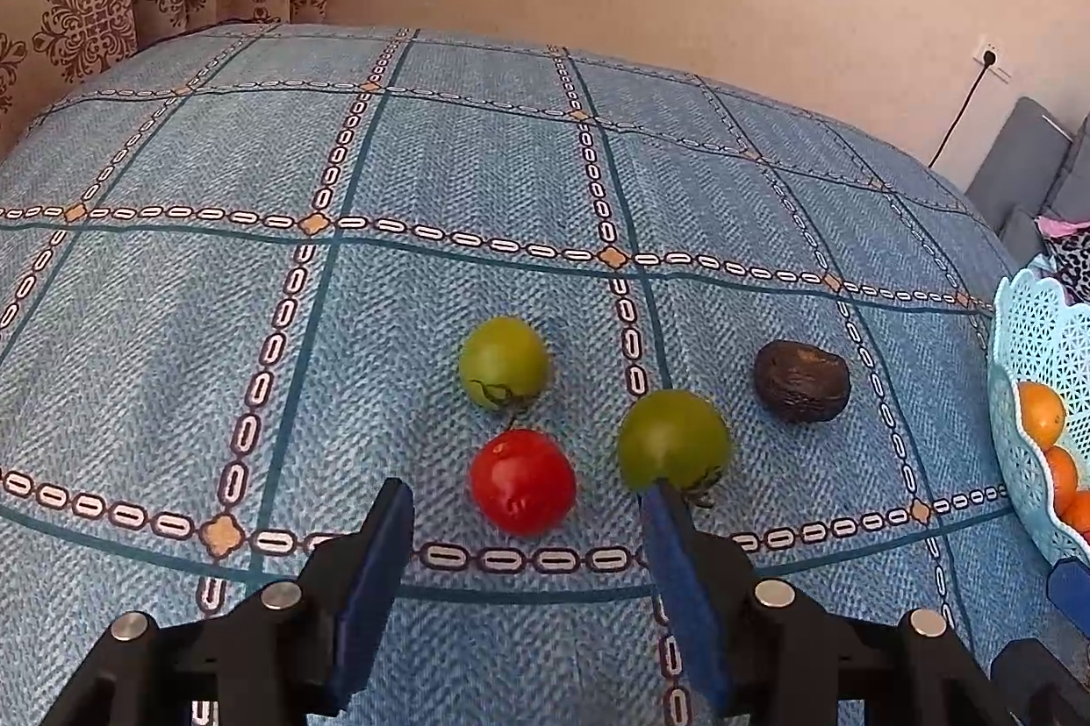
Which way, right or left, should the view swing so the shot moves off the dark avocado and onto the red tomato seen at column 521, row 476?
Left
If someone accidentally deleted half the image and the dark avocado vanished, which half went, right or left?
Right
